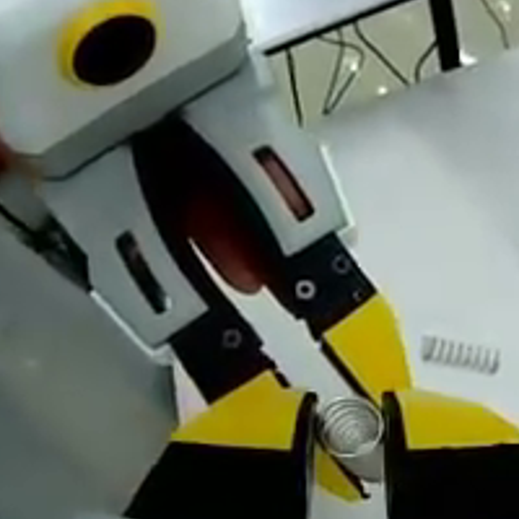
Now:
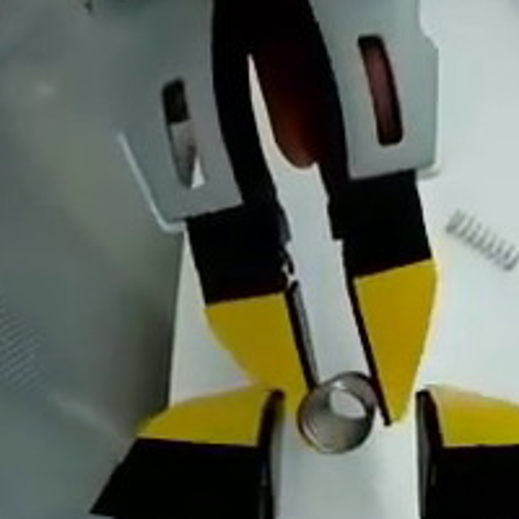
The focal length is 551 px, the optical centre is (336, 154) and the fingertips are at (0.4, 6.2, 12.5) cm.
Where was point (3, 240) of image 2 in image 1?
[7, 471]
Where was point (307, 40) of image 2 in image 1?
[216, 171]
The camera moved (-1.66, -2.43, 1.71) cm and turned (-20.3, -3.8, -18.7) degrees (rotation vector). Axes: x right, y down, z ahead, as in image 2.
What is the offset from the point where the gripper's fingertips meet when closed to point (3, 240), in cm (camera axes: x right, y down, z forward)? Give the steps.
In image 1: (7, 471)
Lens distortion: too large to triangulate
Depth ≈ 25.5 cm
Right of the camera ≈ -17.9 cm
Down from the camera ≈ 4.6 cm
From the fingertips = (right, down, depth) - fingertips = (-17.9, 4.6, 25.5) - (0.4, 6.2, 12.5) = (-18.3, -1.6, 13.0) cm
Would the fingertips close on that exact spot? no
